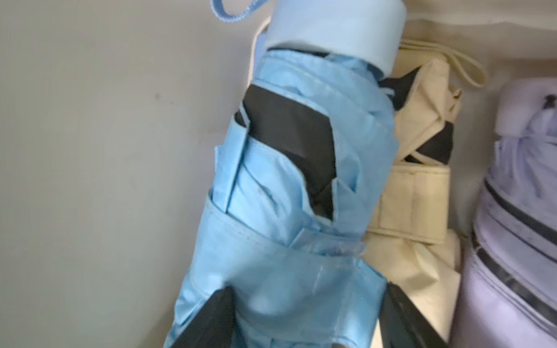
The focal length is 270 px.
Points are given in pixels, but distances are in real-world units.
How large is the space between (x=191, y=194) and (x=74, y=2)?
8.2cm

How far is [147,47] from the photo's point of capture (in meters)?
0.099

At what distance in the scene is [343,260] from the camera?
0.086 meters

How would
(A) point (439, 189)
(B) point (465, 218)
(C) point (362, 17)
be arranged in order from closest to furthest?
(C) point (362, 17), (A) point (439, 189), (B) point (465, 218)

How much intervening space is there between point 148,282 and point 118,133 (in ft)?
0.215

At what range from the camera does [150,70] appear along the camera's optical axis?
102mm

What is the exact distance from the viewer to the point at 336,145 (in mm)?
78

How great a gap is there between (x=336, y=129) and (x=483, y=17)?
76 mm

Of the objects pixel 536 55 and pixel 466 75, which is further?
pixel 466 75

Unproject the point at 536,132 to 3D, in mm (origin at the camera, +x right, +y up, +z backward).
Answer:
(102, 15, -95)

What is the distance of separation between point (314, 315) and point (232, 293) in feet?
0.088

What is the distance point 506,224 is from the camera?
0.104 m

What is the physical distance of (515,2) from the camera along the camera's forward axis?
79mm

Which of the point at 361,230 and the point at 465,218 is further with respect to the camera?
the point at 465,218

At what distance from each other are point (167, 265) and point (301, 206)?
0.088 metres

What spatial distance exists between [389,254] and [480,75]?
92mm

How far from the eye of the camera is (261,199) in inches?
3.22

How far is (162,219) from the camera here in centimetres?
12.7

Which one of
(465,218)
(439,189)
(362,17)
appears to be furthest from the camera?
(465,218)

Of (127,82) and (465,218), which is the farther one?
(465,218)

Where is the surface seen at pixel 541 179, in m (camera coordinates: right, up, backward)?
(0.102, -0.002, -0.095)

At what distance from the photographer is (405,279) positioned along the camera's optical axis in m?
0.110

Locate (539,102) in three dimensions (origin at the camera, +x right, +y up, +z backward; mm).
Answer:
(104, 26, -95)
